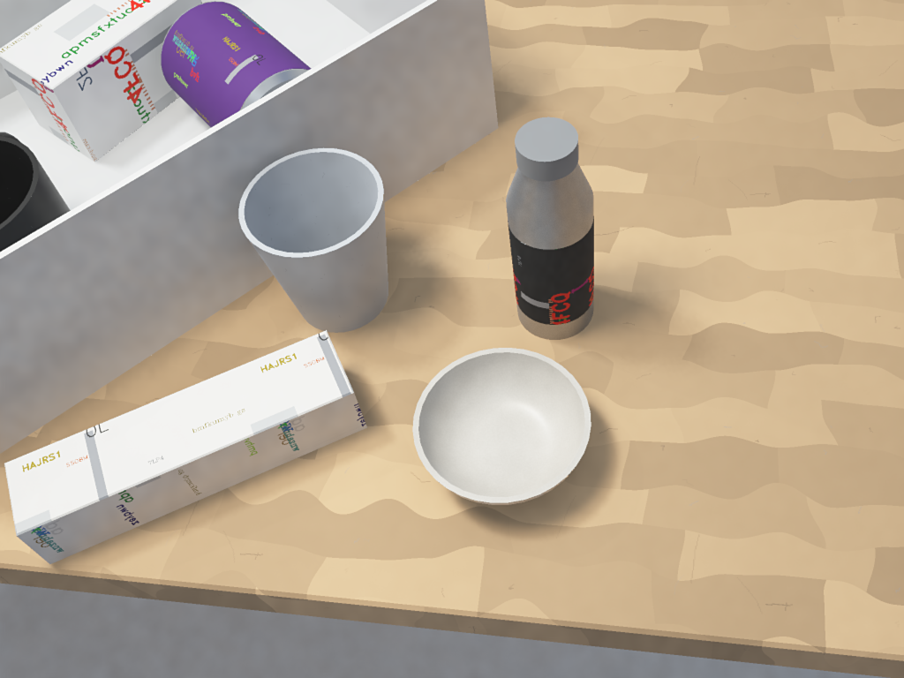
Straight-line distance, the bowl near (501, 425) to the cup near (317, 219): 6.7 inches.
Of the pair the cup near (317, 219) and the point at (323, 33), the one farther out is the point at (323, 33).
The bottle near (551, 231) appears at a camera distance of 18.9 inches.
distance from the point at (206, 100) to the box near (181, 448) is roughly 9.8 inches
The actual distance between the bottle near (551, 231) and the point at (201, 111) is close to 11.2 inches.
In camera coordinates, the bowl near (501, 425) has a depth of 20.6 inches.
